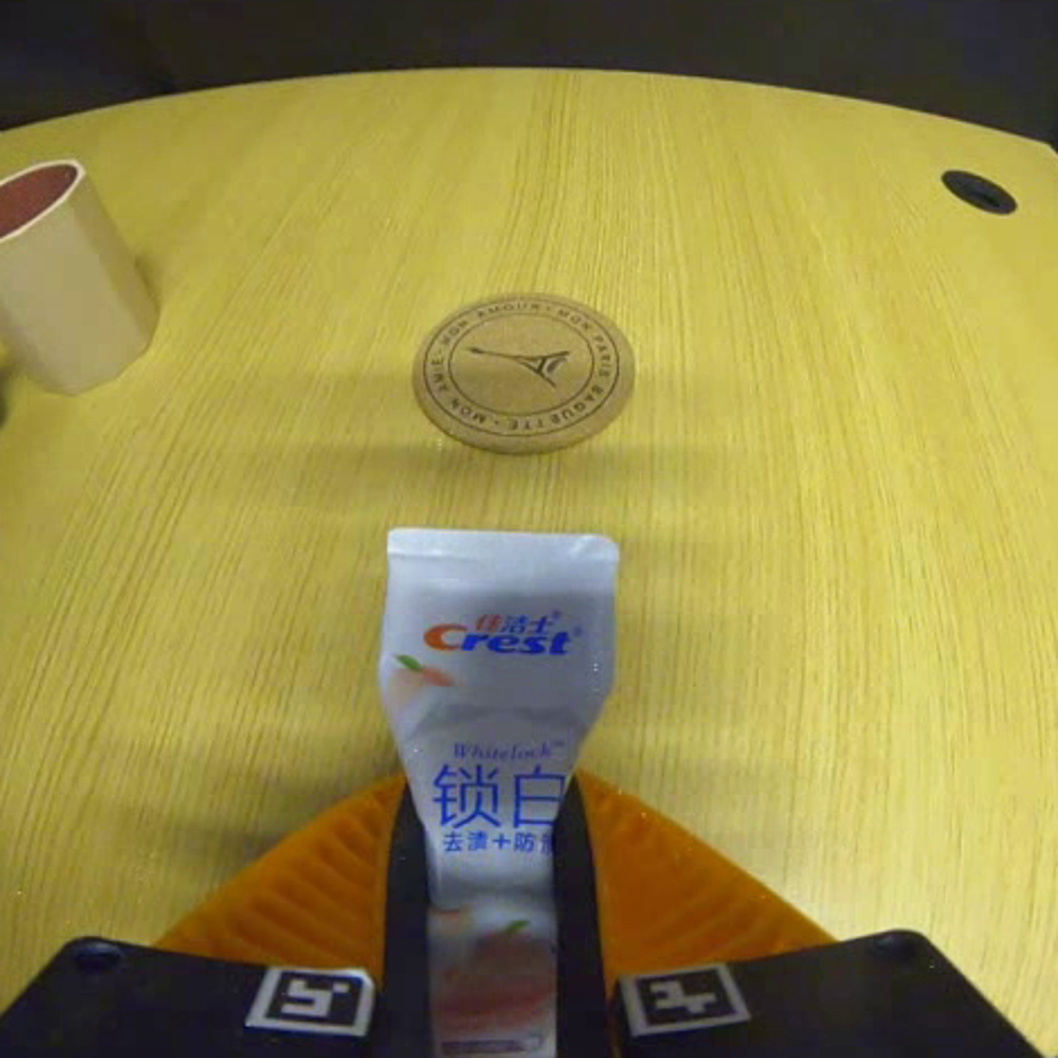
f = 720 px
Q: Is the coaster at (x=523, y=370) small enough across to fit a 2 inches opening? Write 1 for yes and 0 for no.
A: 0
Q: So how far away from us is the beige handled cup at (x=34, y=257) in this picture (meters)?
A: That's 0.264 meters.
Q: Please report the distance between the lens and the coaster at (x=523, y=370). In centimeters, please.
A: Estimated at 31.8 centimeters.
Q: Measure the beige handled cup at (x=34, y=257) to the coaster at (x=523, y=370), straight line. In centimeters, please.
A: ~22.8 centimeters
